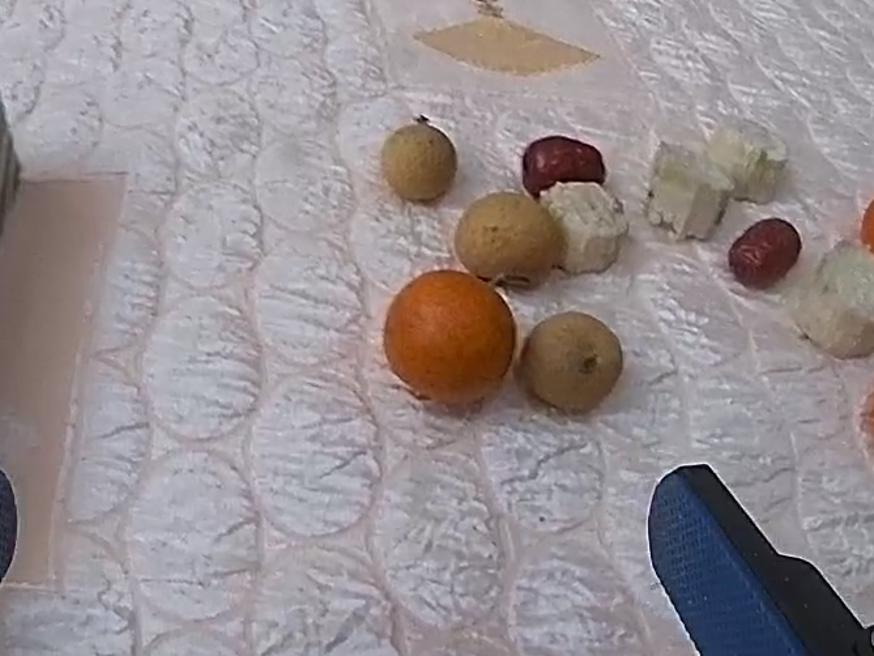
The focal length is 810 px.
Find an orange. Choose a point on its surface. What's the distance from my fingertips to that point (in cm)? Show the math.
Where the fingertips would meet: at (329, 472), depth ≈ 13.1 cm
Orange: at (447, 323), depth ≈ 18.1 cm
Forward = object depth - fingertip depth = 18.1 - 13.1 = 5.0 cm
Right of the fingertips ≈ 2.7 cm
Down from the fingertips ≈ -2.1 cm
Total distance = √(forward² + right² + down²) = √(5.0² + 2.7² + (-2.1)²) = 6.1 cm
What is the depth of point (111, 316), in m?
0.211
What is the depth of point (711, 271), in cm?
23.4
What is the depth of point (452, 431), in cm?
19.3
